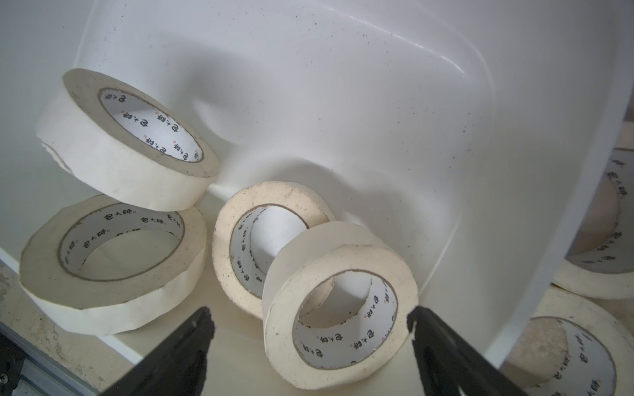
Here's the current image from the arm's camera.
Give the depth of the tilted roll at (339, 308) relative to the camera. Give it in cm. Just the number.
22.2
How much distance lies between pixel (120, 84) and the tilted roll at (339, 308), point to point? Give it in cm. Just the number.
27.8
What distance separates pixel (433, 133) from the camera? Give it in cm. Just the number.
20.1
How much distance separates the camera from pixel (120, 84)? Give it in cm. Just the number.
19.5
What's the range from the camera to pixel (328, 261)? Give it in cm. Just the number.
14.5
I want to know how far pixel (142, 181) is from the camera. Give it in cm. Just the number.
15.5
